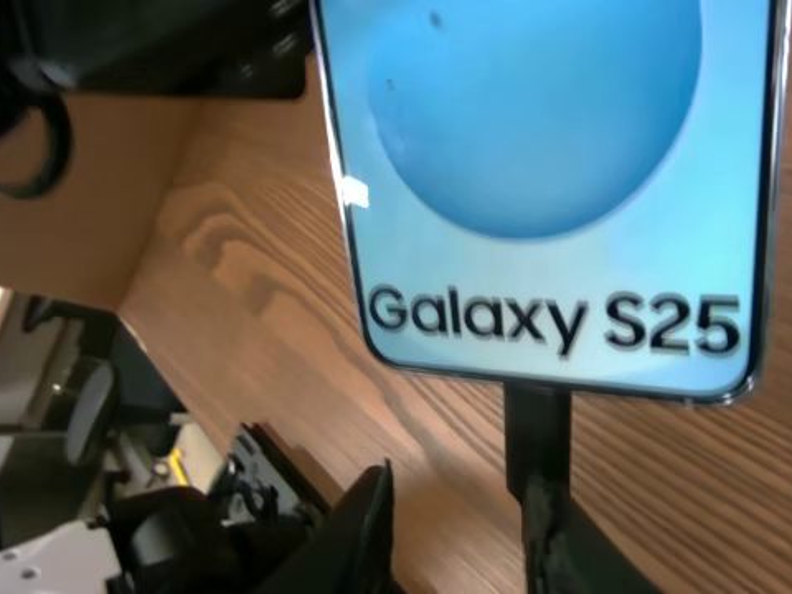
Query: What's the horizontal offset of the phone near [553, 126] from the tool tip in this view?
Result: Right by 1.4 cm.
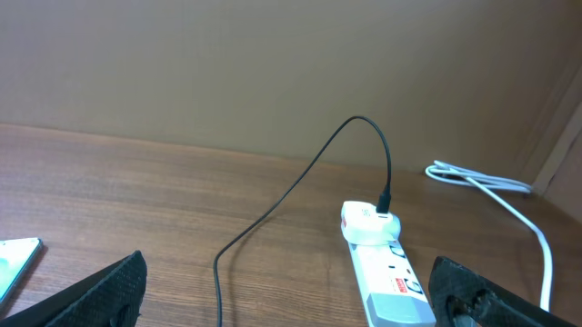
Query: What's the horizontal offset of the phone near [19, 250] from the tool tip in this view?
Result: Left by 28.8 cm.
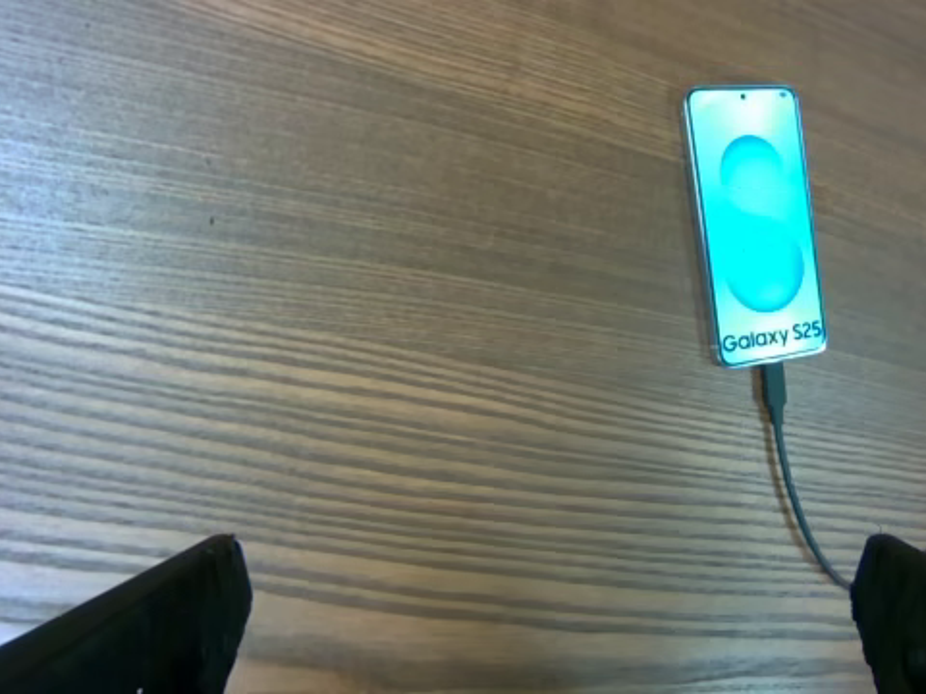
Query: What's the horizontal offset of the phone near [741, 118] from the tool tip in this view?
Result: Right by 9.7 cm.
